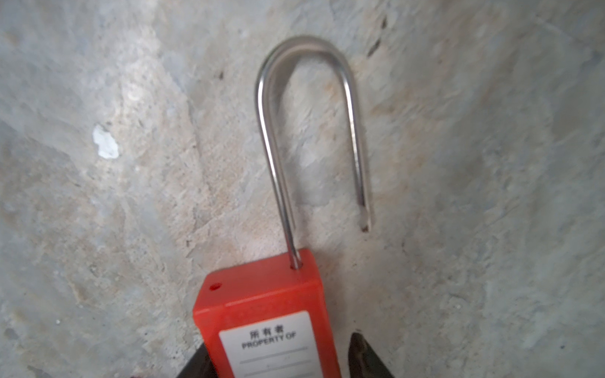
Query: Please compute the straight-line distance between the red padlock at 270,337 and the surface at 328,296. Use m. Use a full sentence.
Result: The estimated distance from the surface at 328,296 to the red padlock at 270,337 is 0.032 metres.
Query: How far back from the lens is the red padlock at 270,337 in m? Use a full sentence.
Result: Seen from the camera, the red padlock at 270,337 lies at a depth of 0.070 metres.
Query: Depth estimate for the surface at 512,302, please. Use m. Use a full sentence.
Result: In camera coordinates, the surface at 512,302 has a depth of 0.109 metres.
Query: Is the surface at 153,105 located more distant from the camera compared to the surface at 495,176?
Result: No.
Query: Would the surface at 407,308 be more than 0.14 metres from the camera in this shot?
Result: No.
